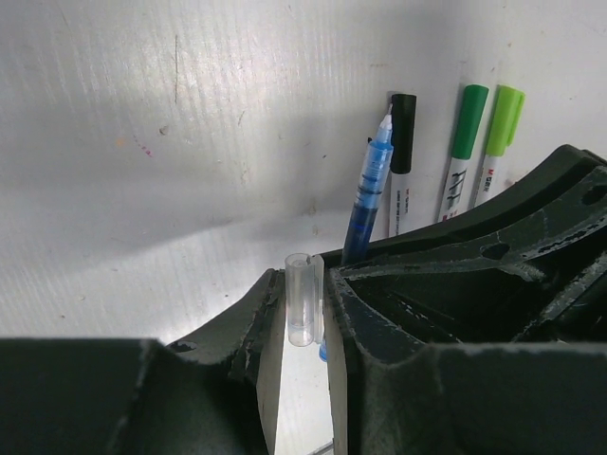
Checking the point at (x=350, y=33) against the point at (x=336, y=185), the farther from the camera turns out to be the point at (x=336, y=185).
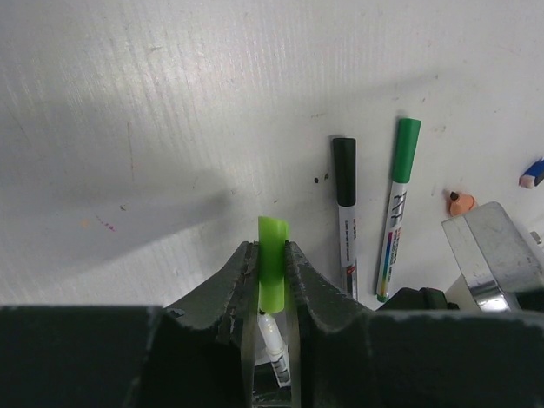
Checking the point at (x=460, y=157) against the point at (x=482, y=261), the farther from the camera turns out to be the point at (x=460, y=157).
